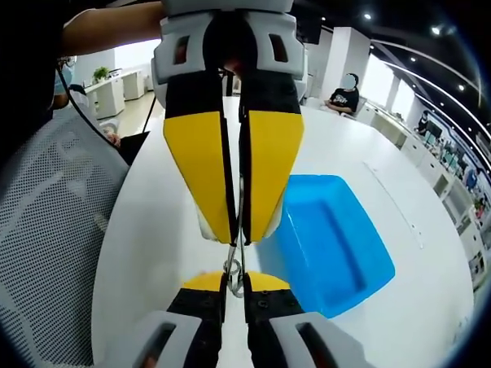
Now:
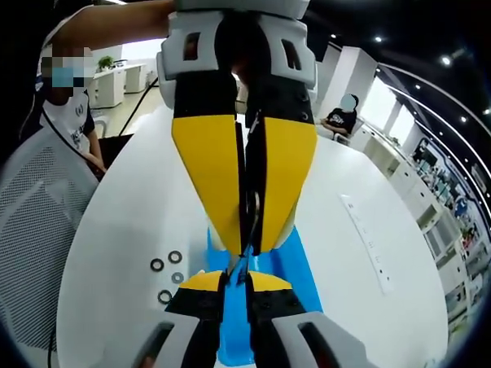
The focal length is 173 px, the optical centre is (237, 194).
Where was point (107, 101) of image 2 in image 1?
[108, 111]
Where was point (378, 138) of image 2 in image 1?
[382, 115]
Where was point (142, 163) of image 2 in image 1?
hidden
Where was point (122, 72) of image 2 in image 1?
[119, 81]
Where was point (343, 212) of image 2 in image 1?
[369, 175]
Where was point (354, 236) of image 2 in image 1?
[383, 195]
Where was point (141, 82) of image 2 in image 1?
[139, 88]
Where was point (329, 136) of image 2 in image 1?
[337, 115]
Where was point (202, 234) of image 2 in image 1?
hidden
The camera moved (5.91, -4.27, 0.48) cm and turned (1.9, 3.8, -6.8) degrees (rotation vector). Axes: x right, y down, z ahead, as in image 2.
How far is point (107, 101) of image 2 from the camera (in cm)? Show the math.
Match in image 1: (108, 111)
Lens distortion: too large to triangulate
Estimated depth ≈ 212.9 cm
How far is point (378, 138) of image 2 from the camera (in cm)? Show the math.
Match in image 1: (382, 115)
Lens distortion: too large to triangulate
Estimated depth ≈ 219.6 cm
